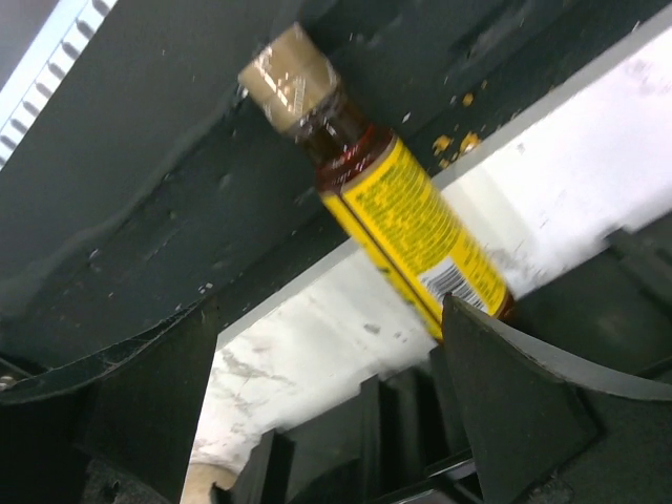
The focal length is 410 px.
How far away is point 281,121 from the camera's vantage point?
5.54 inches

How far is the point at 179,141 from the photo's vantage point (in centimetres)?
17.5

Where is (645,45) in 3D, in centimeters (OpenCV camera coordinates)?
(11.8, -7.9, 15.5)

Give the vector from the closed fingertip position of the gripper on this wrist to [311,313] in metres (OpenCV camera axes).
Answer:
(-0.011, 0.013, 0.081)

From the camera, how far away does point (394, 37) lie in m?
0.153

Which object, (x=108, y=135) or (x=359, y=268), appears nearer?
(x=108, y=135)

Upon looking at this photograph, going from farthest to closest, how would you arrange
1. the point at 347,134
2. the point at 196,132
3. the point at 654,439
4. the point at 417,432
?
the point at 417,432 → the point at 196,132 → the point at 347,134 → the point at 654,439

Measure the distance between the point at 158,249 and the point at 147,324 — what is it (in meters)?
0.056

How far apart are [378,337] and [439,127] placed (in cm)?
12.0

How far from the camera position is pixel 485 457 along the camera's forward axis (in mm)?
109

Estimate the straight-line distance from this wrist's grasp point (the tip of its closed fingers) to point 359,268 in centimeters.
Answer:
6.7

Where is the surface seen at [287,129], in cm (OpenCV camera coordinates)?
(-1.6, -4.3, 14.2)

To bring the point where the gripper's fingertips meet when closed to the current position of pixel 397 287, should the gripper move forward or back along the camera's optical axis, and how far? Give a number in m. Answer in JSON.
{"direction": "forward", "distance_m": 0.020}

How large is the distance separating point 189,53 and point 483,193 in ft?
0.453

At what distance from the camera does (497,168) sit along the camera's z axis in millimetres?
183

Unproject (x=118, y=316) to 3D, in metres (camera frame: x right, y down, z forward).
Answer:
(-0.123, 0.036, 0.232)

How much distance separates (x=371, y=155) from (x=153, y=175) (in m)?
0.102

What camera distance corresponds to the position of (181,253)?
0.208m

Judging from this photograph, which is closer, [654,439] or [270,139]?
[654,439]

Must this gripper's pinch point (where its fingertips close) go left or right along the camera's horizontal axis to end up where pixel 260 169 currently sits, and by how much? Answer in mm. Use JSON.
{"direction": "left", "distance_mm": 31}

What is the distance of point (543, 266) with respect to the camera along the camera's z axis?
0.209 metres

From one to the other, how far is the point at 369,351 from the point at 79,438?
18.8 cm

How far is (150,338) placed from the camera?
0.106 meters

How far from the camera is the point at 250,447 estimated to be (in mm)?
299

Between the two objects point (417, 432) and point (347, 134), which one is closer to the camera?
point (347, 134)

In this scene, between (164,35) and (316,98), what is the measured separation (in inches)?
2.66

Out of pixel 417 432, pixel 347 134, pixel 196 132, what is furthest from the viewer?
pixel 417 432
